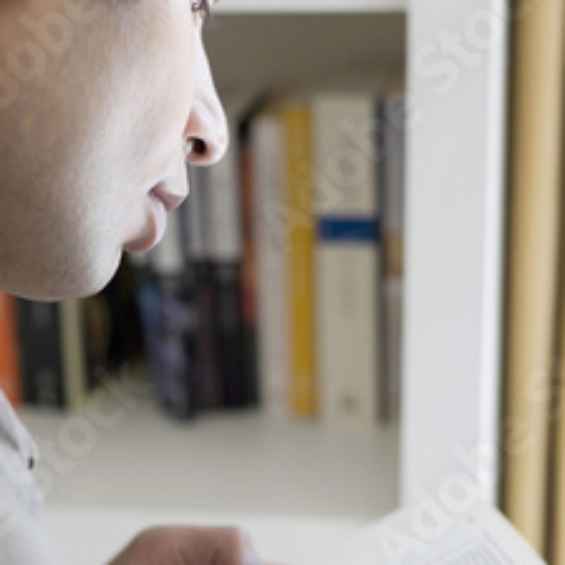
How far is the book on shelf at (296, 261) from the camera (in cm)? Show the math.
Endpoints: (296, 103), (304, 418)
True size ≈ 27.6 cm
Size in the image = √((304 - 296)² + (418 - 103)²) = 315 px
Focal length ≈ 1440 px
Depth = focal length × true size / size in the image = 1440 × 27.6 / 315 = 126.2 cm
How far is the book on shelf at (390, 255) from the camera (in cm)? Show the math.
Endpoints: (390, 92), (390, 423)
True size ≈ 28.1 cm
Size in the image = 423 - 92 = 331 px
Depth = focal length × true size / size in the image = 1440 × 28.1 / 331 = 122.2 cm
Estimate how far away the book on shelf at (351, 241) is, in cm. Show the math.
Endpoints: (344, 94), (351, 426)
True size ≈ 28.6 cm
Size in the image = √((351 - 344)² + (426 - 94)²) = 332 px
Depth = focal length × true size / size in the image = 1440 × 28.6 / 332 = 124.0 cm
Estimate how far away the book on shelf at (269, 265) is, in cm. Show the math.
Endpoints: (265, 112), (275, 416)
True size ≈ 27.0 cm
Size in the image = √((275 - 265)² + (416 - 112)²) = 304 px
Depth = focal length × true size / size in the image = 1440 × 27.0 / 304 = 127.9 cm
